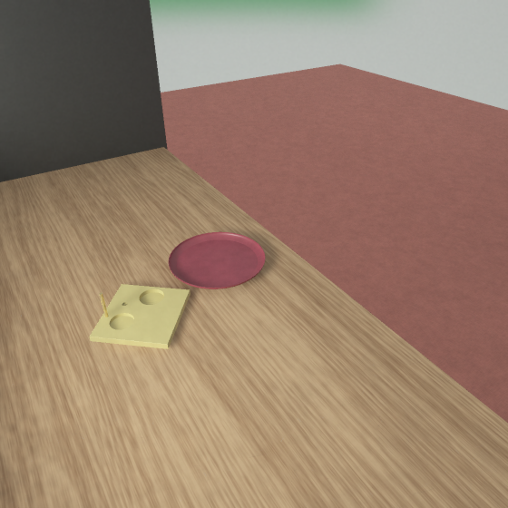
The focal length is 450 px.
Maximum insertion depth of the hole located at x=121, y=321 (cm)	0.7 cm
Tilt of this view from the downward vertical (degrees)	55°
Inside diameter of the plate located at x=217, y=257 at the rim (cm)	20.6 cm
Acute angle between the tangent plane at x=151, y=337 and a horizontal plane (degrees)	0°
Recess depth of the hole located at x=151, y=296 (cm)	0.8 cm
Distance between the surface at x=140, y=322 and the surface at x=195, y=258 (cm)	22.5 cm
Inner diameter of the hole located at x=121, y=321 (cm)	4.4 cm
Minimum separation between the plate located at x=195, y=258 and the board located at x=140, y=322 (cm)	1.2 cm
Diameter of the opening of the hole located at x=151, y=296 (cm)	4.8 cm
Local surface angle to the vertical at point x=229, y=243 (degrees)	88°
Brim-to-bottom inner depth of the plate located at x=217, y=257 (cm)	1.1 cm
